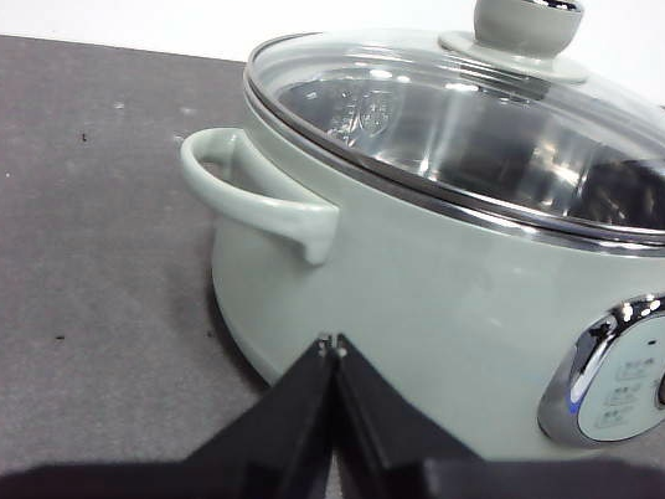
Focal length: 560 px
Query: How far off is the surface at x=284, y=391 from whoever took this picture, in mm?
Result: around 101 mm
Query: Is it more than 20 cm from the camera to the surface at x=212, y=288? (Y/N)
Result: Y
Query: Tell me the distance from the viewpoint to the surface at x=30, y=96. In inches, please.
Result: around 21 in
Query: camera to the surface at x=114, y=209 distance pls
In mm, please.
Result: around 394 mm
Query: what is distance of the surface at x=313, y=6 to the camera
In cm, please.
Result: around 74 cm
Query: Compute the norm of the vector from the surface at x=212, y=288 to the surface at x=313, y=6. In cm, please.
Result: around 53 cm
